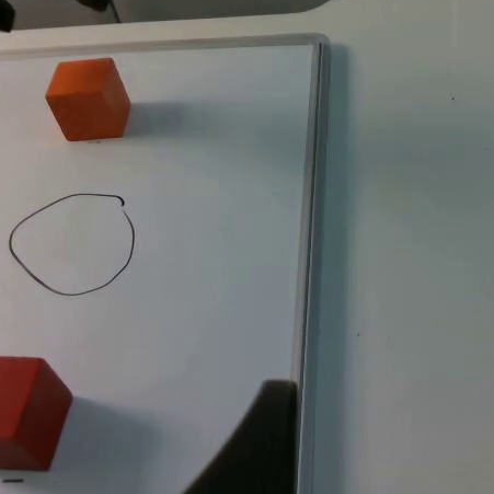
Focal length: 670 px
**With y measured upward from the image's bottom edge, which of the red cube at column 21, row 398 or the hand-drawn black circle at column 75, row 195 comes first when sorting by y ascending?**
the red cube

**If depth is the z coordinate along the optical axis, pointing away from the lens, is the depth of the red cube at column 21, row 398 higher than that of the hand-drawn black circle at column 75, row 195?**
no

